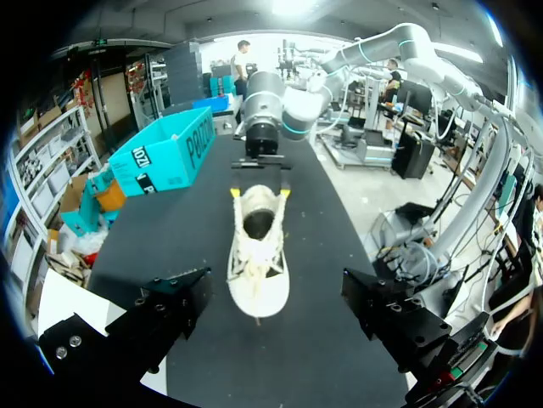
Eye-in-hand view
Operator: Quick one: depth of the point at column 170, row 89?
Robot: Depth: 1202 millimeters.
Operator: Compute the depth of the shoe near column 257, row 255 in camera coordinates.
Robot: Roughly 244 millimeters from the viewpoint.
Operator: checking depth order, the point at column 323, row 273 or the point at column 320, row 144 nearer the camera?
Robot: The point at column 323, row 273 is in front.
